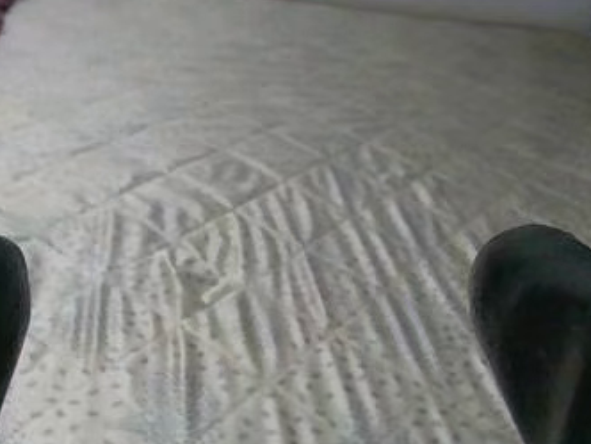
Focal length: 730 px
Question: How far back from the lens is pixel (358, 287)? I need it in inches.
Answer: Roughly 28.3 in from the viewpoint.

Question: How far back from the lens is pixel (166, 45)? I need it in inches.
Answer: Roughly 44.5 in from the viewpoint.

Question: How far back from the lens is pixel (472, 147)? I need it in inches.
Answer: Roughly 41.3 in from the viewpoint.

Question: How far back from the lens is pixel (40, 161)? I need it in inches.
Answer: Roughly 31.0 in from the viewpoint.

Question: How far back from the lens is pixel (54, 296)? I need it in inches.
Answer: Roughly 24.2 in from the viewpoint.

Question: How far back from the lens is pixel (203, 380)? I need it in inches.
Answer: Roughly 22.6 in from the viewpoint.

